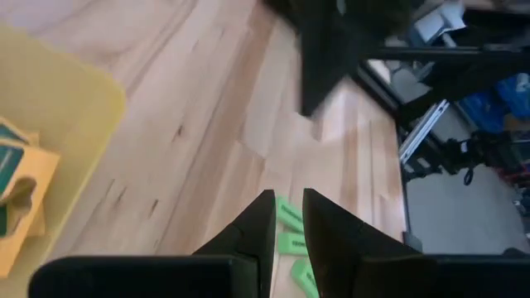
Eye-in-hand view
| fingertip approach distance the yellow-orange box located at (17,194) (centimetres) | 3.3 |
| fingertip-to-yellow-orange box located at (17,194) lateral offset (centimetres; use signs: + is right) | -14.8 |
